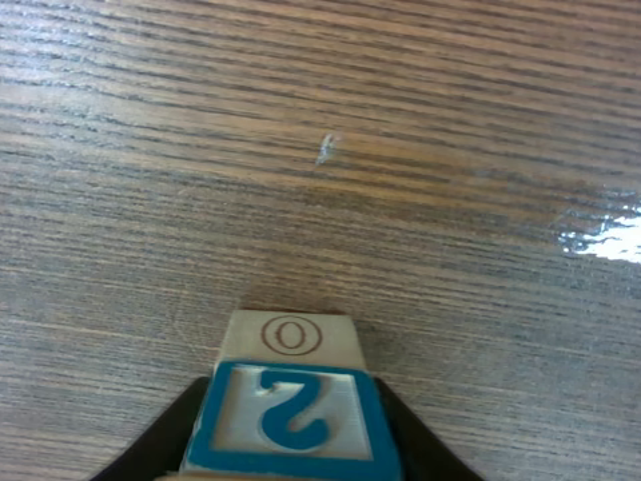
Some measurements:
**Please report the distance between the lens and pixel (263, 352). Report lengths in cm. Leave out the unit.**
8.8

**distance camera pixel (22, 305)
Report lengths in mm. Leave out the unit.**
110

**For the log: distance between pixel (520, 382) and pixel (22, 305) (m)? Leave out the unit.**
0.137

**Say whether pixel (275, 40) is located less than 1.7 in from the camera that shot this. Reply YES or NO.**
NO.

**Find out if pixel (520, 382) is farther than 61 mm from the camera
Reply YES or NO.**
YES.

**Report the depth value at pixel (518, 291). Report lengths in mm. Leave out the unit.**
117

